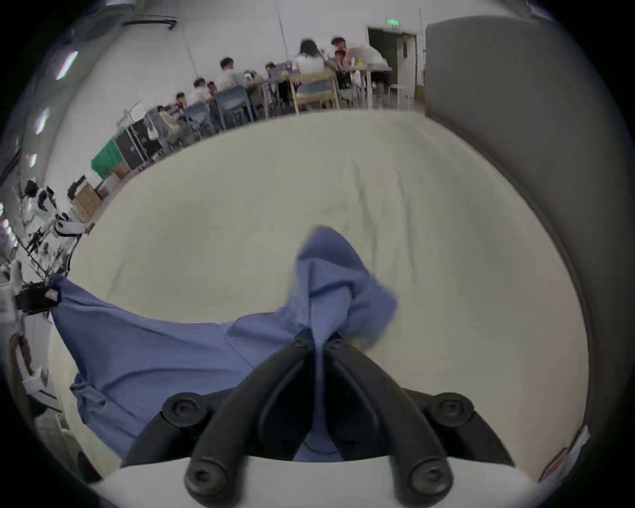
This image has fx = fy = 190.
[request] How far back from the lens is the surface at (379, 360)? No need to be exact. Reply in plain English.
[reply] The surface at (379, 360) has a depth from the camera of 17cm.
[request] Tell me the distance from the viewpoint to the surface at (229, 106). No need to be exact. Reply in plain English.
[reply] The depth of the surface at (229, 106) is 189cm.
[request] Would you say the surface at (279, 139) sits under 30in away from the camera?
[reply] yes
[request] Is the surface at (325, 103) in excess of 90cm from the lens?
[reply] yes
